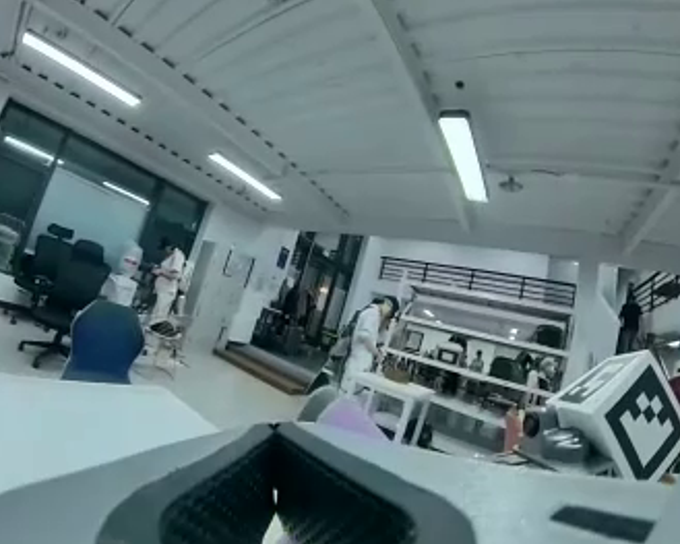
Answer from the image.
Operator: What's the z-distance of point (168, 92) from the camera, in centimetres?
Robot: Around 243.7 cm.
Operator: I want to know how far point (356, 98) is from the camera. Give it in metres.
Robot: I'd estimate 2.537 m.
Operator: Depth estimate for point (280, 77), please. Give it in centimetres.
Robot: Roughly 242.7 cm.
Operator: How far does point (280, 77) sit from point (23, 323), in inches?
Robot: Somewhere around 150.0 in.
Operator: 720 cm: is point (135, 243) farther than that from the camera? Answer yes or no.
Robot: no
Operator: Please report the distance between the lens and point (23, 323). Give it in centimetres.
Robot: About 237.7 cm from the camera.
